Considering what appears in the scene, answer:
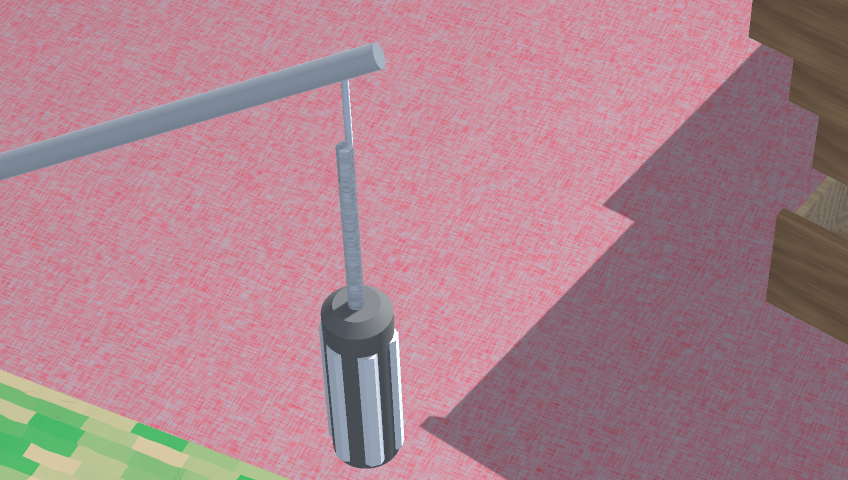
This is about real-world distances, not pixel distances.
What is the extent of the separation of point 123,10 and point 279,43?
196mm

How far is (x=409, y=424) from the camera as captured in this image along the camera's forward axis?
216.1 cm

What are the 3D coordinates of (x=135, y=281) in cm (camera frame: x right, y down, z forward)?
(-30.0, 4.3, 229.7)

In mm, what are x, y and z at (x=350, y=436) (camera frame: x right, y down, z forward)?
(-19, 51, 570)

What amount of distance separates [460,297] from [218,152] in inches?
13.40

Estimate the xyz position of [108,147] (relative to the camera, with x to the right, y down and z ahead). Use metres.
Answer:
(-0.073, -0.021, 0.509)

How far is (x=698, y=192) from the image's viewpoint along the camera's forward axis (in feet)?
7.746

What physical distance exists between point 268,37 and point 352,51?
2077 mm

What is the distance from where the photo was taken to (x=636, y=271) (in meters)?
2.287

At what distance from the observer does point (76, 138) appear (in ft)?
1.672

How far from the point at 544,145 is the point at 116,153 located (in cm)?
46.9

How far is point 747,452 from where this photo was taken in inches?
83.74

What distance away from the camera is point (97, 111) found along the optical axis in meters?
2.470

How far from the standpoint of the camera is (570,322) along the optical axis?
88.32 inches

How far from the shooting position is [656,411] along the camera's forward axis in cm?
216.4

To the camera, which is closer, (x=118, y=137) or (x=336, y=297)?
(x=118, y=137)

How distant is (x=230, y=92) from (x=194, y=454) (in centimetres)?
56.9

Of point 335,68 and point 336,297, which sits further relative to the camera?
point 336,297

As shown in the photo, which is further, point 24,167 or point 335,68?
point 24,167

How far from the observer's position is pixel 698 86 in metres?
2.471

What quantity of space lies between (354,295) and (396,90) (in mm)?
1950
